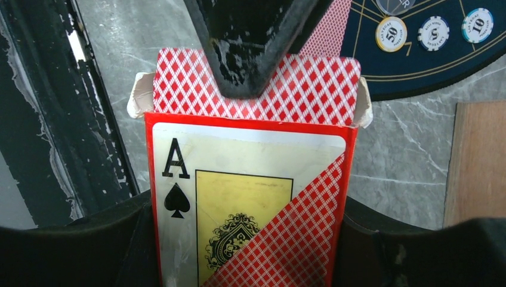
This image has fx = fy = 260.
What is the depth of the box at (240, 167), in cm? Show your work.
True span ~ 6.3 cm
Edges: (150, 167), (350, 167)
Span in the image = 350 - 150 = 200 px
Distance = focal length * true span / span in the image = 260 * 6.3 / 200 = 8.2 cm
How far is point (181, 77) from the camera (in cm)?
7.8
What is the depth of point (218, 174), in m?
0.082
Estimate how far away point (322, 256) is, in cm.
8.4
